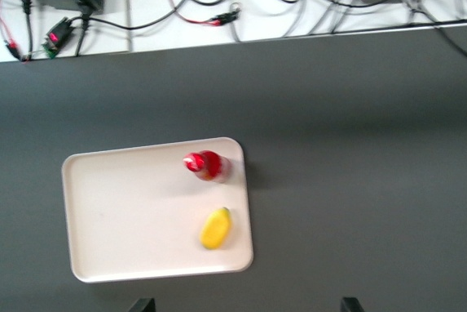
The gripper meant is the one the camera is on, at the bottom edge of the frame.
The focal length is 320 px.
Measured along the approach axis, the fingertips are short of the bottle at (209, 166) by 0.40 m.
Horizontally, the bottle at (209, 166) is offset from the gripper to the left.
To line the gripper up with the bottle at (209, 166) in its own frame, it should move 0.09 m to the left and 0.05 m up.
